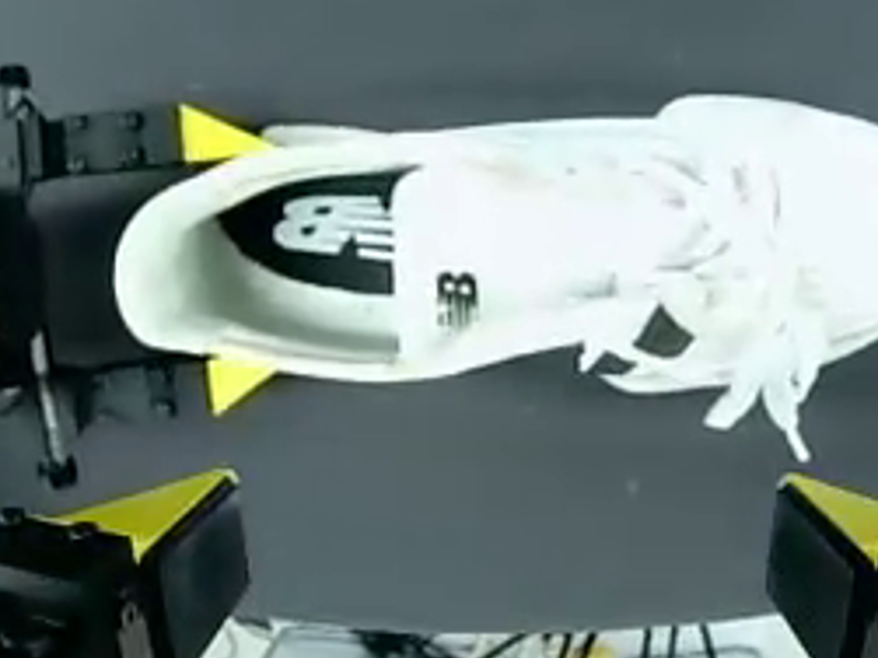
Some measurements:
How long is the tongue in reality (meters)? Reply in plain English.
close to 0.076 metres
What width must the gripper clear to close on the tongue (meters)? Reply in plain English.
The tongue: about 0.043 metres.
